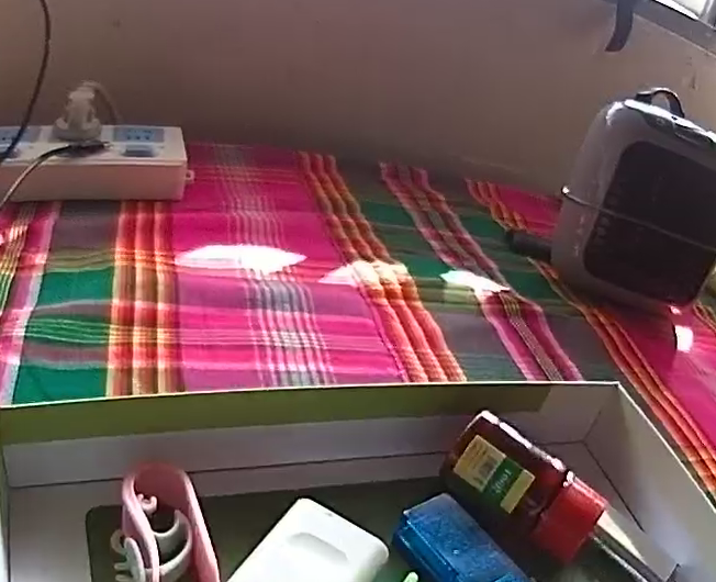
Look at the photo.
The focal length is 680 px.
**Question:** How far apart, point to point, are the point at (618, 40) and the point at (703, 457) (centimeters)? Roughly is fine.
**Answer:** 40 cm.

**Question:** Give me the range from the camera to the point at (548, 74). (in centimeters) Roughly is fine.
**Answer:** 57 cm.

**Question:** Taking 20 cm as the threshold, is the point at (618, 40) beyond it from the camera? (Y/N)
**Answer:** Y.

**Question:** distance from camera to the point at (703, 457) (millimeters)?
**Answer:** 313 mm.

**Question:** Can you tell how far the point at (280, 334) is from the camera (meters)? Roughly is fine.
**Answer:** 0.30 m.

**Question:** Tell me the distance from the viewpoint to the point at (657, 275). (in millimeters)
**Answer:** 422 mm.

